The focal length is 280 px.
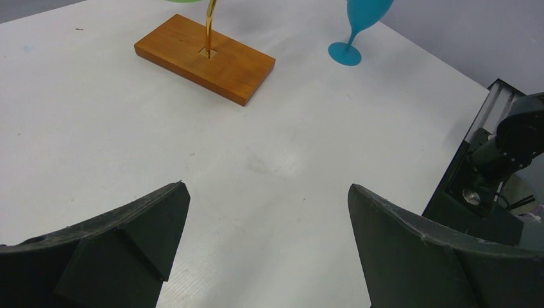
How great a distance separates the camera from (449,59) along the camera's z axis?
70.2 centimetres

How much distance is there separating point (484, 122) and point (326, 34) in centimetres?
37.9

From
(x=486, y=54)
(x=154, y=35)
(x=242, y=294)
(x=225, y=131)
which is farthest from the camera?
(x=486, y=54)

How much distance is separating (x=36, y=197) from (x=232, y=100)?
11.35 inches

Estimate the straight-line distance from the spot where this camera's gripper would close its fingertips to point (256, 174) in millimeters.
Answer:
253

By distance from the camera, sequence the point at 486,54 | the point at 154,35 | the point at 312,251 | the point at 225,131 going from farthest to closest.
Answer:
1. the point at 486,54
2. the point at 154,35
3. the point at 225,131
4. the point at 312,251

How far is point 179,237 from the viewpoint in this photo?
0.454 feet

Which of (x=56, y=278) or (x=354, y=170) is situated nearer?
(x=56, y=278)

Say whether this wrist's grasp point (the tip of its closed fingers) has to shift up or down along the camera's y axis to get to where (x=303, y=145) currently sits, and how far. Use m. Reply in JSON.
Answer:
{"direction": "up", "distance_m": 0.035}

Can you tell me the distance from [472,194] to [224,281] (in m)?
0.406

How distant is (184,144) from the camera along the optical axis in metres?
0.404

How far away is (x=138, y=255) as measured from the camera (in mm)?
98

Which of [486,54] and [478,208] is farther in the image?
[486,54]

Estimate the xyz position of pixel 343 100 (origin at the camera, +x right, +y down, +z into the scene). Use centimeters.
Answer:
(12.6, -10.6, 51.9)

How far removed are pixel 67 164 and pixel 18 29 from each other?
28.7 cm

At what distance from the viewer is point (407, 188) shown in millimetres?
442

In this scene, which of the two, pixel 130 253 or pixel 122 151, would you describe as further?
pixel 122 151

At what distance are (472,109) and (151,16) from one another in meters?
0.685

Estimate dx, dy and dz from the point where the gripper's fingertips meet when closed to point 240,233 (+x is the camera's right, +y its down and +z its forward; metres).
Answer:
(-0.040, 0.080, 0.204)

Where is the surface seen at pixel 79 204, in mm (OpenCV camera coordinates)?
(-237, 57, 332)

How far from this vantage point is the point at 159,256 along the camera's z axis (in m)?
0.115

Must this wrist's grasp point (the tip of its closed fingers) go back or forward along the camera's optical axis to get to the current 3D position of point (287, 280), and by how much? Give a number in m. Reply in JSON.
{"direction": "forward", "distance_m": 0.185}

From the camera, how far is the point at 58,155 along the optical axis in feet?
1.176

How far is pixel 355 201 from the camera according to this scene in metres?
0.136

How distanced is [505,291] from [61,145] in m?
0.456

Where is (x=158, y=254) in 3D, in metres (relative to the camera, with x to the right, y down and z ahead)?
(-0.048, 0.040, 0.113)

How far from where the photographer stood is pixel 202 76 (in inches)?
17.85
